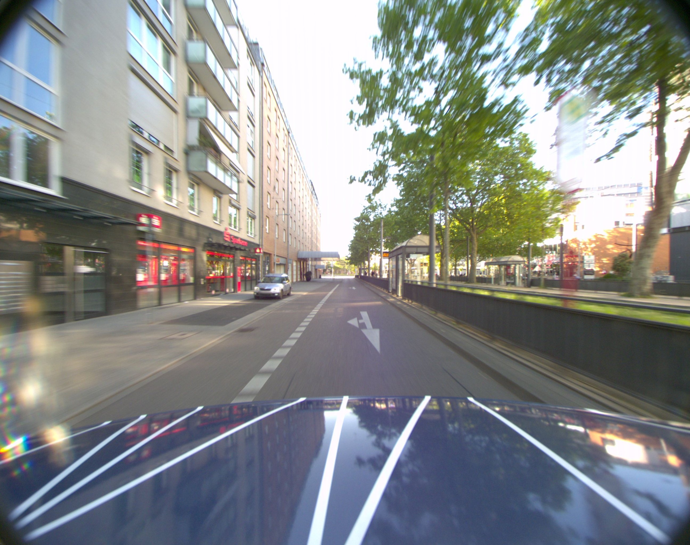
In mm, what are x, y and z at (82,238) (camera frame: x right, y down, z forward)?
(-8291, -1140, 7621)

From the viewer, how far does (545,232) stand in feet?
68.0

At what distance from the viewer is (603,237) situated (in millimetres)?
54484

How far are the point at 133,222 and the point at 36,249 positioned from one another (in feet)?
10.7

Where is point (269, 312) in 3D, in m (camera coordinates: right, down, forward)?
(-3.41, 1.65, 10.74)

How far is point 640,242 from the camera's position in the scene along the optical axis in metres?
12.0

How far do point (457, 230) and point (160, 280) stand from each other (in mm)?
44604

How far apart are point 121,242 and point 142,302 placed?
2555 millimetres

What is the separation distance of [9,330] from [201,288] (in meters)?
8.06

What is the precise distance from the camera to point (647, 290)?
1195cm

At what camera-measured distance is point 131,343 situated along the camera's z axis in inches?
231

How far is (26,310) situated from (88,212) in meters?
3.30

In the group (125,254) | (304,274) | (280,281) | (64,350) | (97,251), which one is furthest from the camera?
(304,274)

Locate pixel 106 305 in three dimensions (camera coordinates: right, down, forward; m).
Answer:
(-8.33, 1.03, 8.40)

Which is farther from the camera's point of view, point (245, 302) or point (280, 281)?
point (280, 281)

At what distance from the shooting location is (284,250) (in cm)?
3349

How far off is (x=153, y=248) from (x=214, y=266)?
4975mm

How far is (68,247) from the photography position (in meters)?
7.24

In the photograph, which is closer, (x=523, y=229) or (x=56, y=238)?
(x=56, y=238)

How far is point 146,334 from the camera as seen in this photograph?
6.75 m

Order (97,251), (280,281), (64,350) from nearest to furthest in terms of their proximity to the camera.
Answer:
1. (64,350)
2. (97,251)
3. (280,281)

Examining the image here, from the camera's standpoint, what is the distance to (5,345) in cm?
556

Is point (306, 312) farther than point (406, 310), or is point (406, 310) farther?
point (306, 312)
